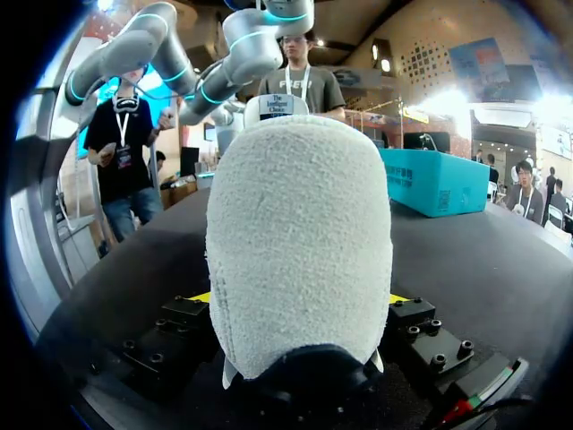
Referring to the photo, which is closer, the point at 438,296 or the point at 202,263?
the point at 438,296

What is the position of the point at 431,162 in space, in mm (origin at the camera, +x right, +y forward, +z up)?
(275, 310, 121)

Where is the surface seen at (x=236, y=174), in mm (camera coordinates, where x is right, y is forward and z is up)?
(-18, 50, 13)

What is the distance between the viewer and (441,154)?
0.929 ft

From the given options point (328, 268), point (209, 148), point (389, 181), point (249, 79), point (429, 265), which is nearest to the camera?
point (328, 268)

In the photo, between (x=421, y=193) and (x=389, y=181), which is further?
(x=389, y=181)

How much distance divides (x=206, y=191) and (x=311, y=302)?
762 mm

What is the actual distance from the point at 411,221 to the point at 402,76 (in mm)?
6821

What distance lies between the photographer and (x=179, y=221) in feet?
1.171

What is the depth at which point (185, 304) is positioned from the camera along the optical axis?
0.070 m

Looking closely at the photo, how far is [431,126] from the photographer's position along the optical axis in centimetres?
422.7

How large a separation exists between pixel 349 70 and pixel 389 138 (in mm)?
2667

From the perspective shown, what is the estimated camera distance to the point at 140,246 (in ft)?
0.781

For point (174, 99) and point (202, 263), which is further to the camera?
point (174, 99)

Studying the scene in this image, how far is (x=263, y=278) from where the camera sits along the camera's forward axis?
48 mm

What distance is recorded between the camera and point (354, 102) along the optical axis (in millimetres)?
5254

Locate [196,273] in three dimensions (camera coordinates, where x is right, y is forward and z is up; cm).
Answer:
(-11.8, 18.7, -6.1)

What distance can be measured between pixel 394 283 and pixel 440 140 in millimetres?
6072

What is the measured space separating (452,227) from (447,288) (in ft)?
0.701

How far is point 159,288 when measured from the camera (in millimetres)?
154

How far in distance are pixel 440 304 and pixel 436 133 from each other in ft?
20.411

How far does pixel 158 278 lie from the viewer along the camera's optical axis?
0.559 feet

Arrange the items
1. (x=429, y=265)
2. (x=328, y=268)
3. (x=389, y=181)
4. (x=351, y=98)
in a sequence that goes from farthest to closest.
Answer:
(x=351, y=98), (x=389, y=181), (x=429, y=265), (x=328, y=268)
